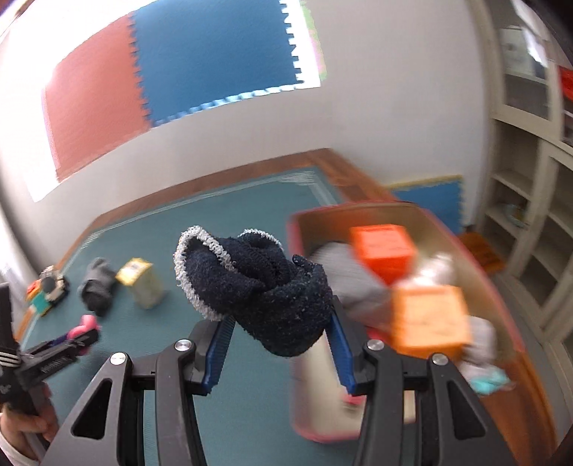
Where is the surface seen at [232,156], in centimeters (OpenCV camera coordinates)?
(-18.1, -26.3, 74.2)

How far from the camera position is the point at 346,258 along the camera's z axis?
210 millimetres

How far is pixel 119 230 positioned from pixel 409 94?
1.097 m

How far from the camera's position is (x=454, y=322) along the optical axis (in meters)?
0.130

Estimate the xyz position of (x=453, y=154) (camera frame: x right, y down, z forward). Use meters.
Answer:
(0.796, -0.378, 0.829)

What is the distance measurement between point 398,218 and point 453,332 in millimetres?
198

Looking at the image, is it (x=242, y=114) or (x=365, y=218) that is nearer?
(x=365, y=218)

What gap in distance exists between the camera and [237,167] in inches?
29.56

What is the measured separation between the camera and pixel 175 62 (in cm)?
54.8

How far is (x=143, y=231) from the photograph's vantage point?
0.483m

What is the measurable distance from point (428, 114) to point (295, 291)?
1.005 metres

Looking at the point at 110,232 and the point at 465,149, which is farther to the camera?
the point at 465,149

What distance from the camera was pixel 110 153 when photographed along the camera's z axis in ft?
2.094

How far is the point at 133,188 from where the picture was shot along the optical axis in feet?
2.385

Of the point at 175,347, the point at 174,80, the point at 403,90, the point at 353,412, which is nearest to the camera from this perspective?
the point at 175,347

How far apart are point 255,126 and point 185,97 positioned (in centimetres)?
27.2

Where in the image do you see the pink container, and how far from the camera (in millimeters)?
[358, 211], 294 millimeters

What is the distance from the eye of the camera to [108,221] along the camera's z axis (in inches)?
24.75
